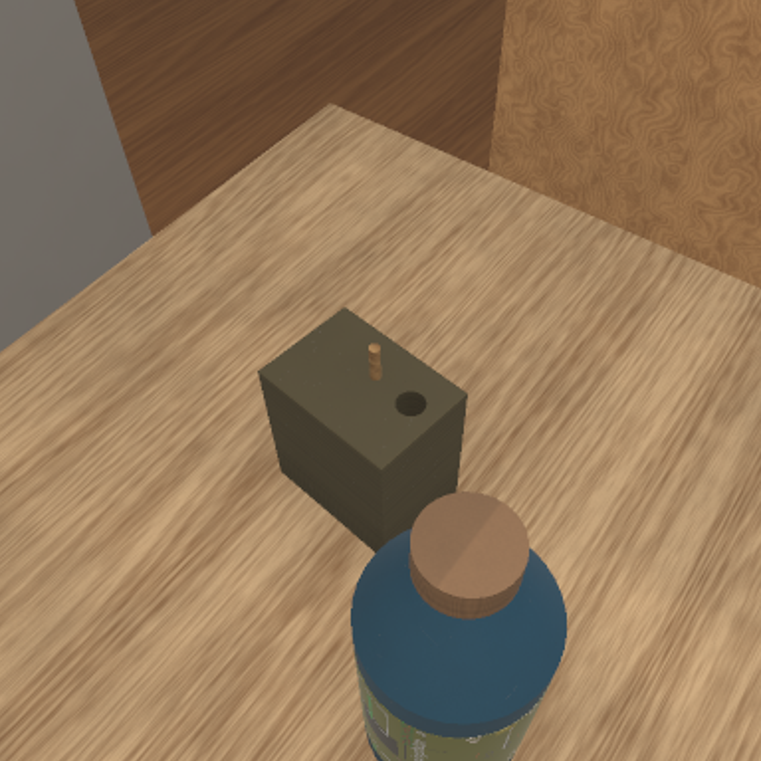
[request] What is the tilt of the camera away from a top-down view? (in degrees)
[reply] 39
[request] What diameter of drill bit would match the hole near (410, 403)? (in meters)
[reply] 0.013
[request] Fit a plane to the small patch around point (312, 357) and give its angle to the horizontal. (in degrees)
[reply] 0
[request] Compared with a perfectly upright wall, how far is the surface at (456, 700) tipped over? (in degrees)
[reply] 33
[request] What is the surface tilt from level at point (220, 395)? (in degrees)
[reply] 0
